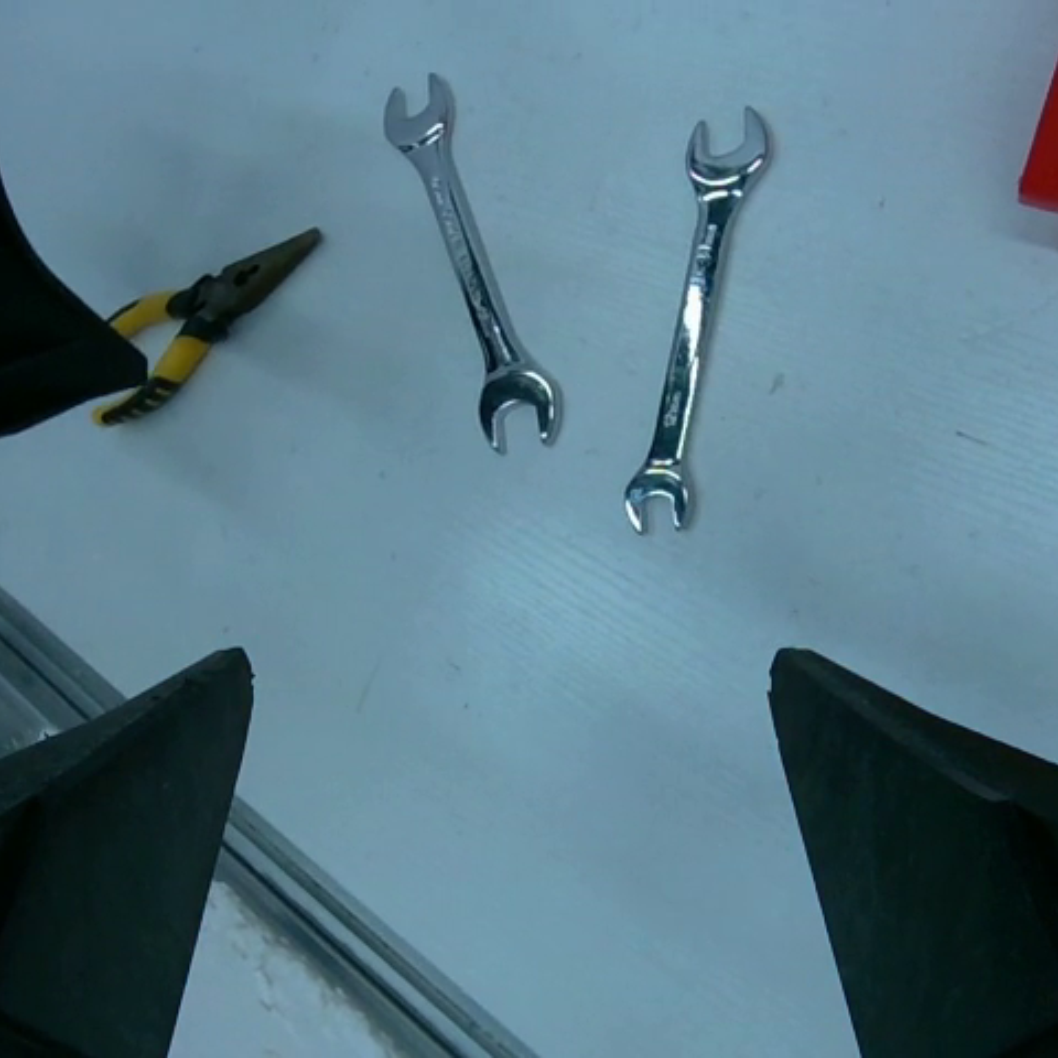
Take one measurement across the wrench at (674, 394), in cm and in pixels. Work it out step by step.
Physical size: about 13.5 cm
Edge pixels: (645, 531), (727, 154)
Size in pixels = sqrt((727 - 645)^2 + (531 - 154)^2) = 386 px
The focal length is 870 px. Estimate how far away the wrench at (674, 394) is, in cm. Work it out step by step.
Distance from the camera = focal length * physical size / size in pixels = 870 * 13.5 / 386 = 30.4 cm
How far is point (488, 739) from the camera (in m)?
0.344
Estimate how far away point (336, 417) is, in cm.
38.7
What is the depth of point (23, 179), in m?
0.512
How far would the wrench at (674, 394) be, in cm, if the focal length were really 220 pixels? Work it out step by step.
Distance from the camera = focal length * physical size / size in pixels = 220 * 13.5 / 386 = 7.7 cm
